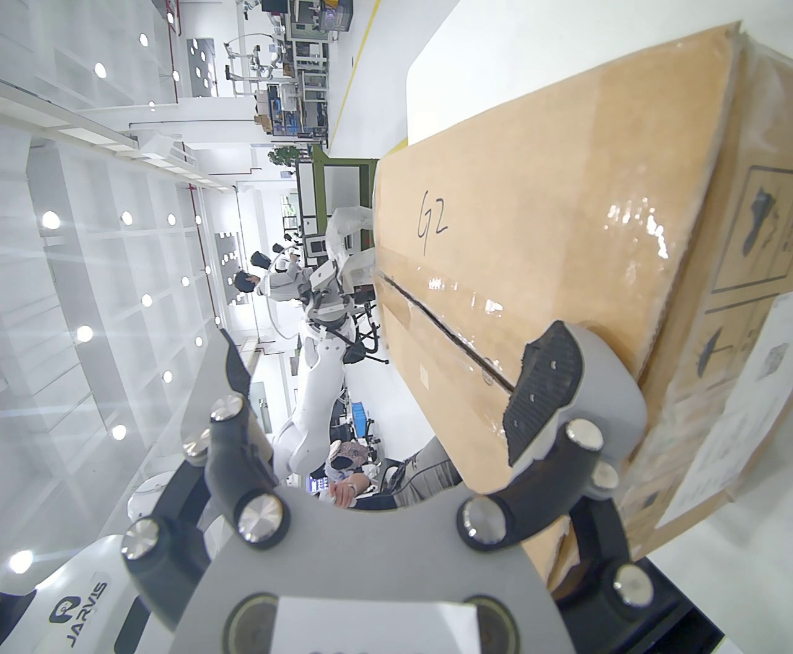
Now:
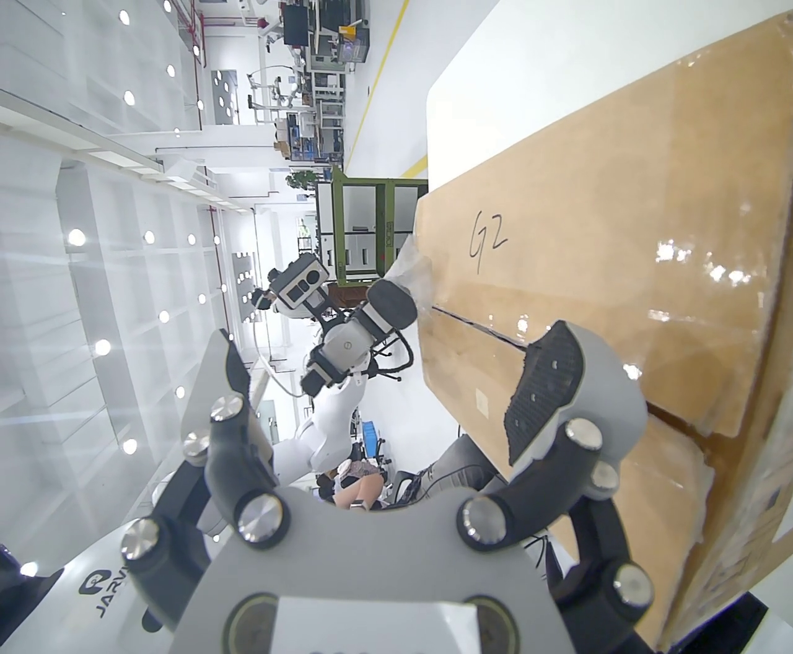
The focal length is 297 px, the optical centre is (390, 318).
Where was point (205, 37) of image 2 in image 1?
[180, 3]
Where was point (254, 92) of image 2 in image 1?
[232, 62]
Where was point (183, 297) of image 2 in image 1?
[165, 280]
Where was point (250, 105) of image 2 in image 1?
[228, 76]
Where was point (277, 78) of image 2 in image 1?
[256, 47]
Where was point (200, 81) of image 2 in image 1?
[175, 50]
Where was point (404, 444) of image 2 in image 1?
[393, 425]
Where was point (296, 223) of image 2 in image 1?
[281, 202]
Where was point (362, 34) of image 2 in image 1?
[345, 1]
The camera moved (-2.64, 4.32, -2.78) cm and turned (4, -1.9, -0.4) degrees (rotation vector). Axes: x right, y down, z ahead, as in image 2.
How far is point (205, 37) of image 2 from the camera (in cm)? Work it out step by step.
In image 1: (180, 3)
Lens distortion: too large to triangulate
Depth: about 504.1 cm
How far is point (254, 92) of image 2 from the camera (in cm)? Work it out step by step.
In image 1: (232, 62)
Lens distortion: too large to triangulate
Depth: about 524.7 cm
